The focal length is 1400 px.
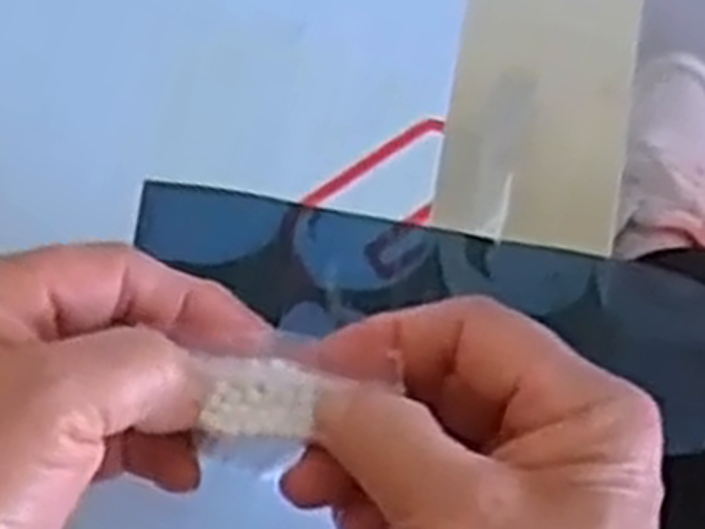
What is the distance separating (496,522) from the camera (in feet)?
1.02

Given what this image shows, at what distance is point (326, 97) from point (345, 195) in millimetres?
34

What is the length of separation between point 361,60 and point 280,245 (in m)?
0.07

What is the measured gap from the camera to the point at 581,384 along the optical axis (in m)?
0.33

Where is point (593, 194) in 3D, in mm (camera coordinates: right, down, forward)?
(75, -22, 457)

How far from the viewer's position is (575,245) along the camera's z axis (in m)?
0.45

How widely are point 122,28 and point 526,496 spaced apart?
22.2 cm

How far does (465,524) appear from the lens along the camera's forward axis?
0.31 meters

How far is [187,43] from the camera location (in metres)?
0.46

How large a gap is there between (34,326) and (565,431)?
0.12m

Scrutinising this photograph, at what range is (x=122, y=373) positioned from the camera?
1.038 ft

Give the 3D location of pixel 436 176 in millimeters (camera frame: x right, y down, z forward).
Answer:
(26, -28, 451)

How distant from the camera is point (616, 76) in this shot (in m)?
0.47

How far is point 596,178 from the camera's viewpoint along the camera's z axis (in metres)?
0.46

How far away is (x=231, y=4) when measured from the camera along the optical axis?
1.518ft

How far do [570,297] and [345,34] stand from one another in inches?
4.38

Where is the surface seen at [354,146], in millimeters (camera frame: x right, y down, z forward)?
(0, -38, 450)

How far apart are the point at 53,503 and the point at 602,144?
0.23 meters
